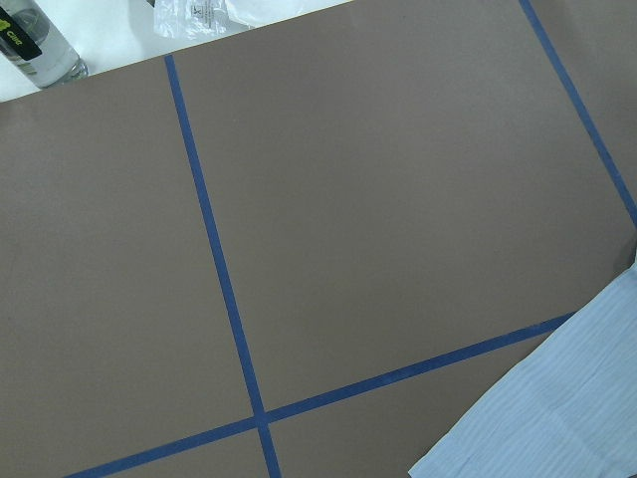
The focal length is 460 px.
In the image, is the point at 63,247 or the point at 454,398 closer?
the point at 454,398

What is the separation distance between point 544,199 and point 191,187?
354mm

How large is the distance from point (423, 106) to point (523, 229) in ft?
0.534

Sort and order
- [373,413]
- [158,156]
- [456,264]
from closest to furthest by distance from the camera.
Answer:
[373,413], [456,264], [158,156]

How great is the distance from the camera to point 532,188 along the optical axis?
1.513 ft

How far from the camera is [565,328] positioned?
1.394 feet

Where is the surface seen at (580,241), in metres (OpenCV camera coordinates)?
(0.252, 0.000, 0.446)

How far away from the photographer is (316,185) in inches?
18.50

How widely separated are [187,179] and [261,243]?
104 mm

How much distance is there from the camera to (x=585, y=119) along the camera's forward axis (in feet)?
1.572

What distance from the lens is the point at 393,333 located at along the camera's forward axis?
0.429 meters

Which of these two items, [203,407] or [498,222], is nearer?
[203,407]

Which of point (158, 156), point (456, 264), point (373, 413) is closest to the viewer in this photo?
point (373, 413)

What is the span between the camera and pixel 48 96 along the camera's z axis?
508 millimetres

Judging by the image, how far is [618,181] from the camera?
46.0 cm

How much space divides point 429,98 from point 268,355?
12.26 inches

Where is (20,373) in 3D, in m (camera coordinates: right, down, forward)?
(-0.279, 0.123, 0.431)

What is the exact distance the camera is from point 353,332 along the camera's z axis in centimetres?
43.0

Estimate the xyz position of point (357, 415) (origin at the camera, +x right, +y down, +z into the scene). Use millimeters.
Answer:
(35, 155, 412)

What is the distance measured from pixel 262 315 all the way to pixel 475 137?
0.281 m

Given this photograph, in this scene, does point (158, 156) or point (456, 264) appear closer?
point (456, 264)

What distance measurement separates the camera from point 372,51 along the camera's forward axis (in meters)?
0.509

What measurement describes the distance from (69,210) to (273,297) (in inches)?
9.04
